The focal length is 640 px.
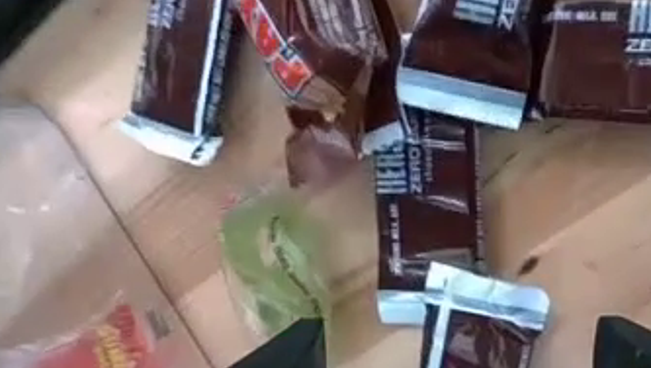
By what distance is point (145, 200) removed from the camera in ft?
0.669

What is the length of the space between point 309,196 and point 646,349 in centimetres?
11.0

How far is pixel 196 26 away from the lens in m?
0.182

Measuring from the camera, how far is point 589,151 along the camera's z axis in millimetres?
150

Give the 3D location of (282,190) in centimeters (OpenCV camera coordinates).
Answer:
(-1.1, 0.2, 18.4)

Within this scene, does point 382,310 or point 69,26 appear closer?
point 382,310

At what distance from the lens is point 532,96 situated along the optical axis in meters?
0.149

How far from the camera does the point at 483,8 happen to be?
0.147 metres

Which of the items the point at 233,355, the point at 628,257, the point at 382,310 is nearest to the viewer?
the point at 628,257

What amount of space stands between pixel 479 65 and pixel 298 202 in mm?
64

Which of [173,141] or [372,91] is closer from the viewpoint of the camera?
[372,91]

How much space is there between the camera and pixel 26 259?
0.739 feet

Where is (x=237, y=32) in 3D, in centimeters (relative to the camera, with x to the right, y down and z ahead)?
(-2.3, -4.2, 18.4)

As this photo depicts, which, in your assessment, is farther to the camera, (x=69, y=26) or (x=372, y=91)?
(x=69, y=26)

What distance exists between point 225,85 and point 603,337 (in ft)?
0.414

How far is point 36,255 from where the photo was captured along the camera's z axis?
22.4 centimetres

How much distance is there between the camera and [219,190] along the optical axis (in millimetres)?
193

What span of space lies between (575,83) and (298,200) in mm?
81

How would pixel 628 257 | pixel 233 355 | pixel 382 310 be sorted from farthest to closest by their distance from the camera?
pixel 233 355 > pixel 382 310 > pixel 628 257

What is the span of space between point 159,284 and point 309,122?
0.076 m

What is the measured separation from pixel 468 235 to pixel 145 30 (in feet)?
0.376

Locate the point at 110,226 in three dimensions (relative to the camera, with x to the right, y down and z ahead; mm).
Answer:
(-67, 14, 210)

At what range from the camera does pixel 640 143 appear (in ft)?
0.476
